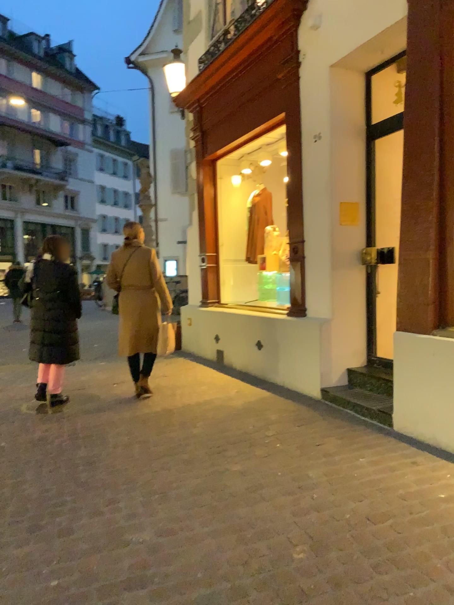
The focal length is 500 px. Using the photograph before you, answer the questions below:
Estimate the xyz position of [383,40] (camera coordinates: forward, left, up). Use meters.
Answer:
(3.93, -1.23, 2.00)

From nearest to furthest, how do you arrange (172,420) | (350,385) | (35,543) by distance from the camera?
1. (35,543)
2. (172,420)
3. (350,385)

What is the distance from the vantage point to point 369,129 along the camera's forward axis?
15.0ft

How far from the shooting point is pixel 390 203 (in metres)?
4.63

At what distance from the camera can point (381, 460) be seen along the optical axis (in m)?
2.98

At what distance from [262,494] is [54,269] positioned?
117 inches

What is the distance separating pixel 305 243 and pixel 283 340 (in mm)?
968

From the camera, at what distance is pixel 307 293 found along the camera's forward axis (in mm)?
4820

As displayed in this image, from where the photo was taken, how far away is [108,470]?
10.1 feet

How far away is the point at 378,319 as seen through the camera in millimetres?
4621

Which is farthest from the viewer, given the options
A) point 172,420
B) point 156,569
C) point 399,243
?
point 172,420

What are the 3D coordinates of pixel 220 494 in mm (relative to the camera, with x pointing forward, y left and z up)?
(2680, 33, -1057)

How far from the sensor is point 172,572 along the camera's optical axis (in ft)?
6.67

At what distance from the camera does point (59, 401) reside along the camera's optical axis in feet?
15.6

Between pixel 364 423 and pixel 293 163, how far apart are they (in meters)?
2.62

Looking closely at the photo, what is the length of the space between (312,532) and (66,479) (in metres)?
1.53

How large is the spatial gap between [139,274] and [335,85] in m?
2.42

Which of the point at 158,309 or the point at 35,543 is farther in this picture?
the point at 158,309

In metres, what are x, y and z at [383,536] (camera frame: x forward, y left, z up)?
(2.18, -0.68, -1.05)

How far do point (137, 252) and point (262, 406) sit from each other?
1.86 metres

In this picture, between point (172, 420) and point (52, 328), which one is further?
point (52, 328)

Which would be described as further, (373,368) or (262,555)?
(373,368)

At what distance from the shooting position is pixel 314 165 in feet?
15.2
